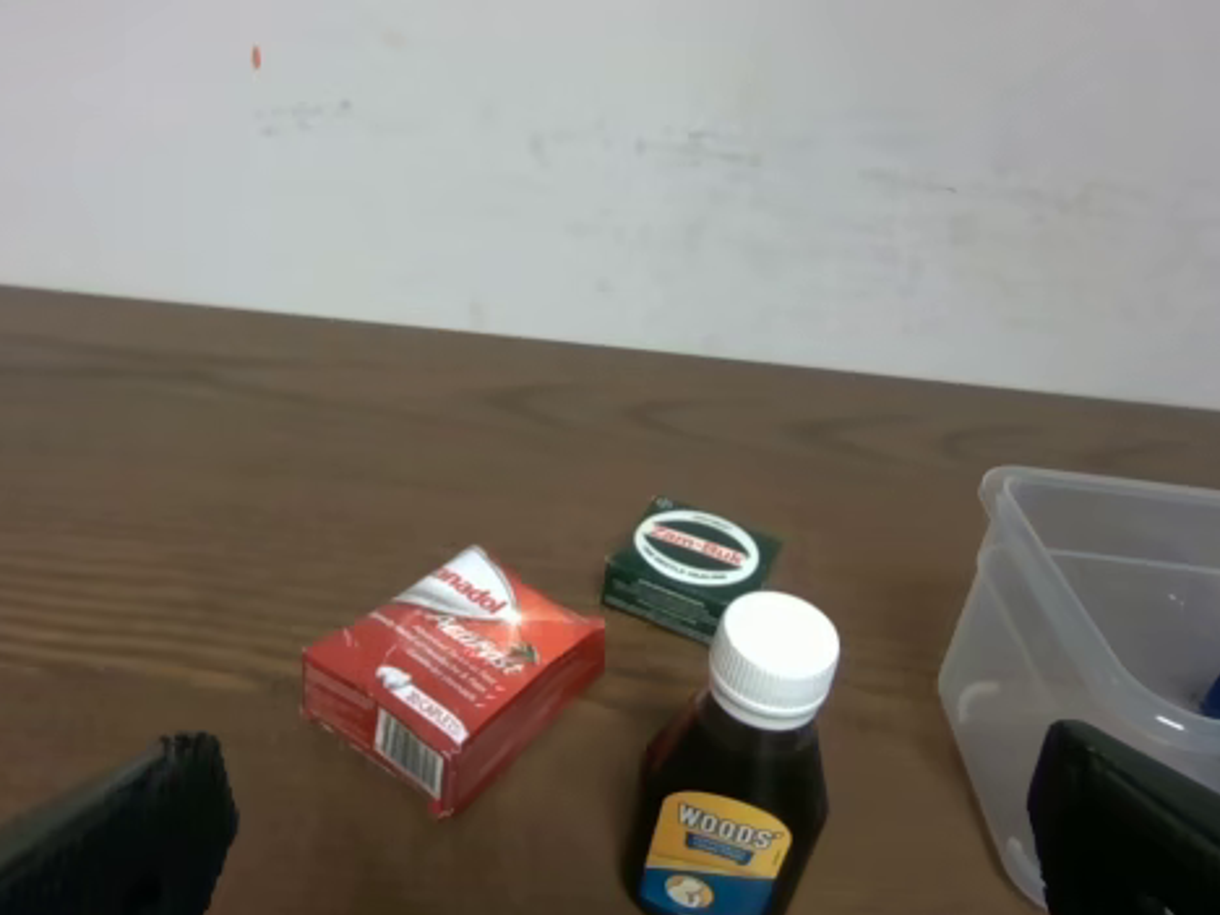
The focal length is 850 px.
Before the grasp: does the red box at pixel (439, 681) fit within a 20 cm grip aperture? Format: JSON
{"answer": true}
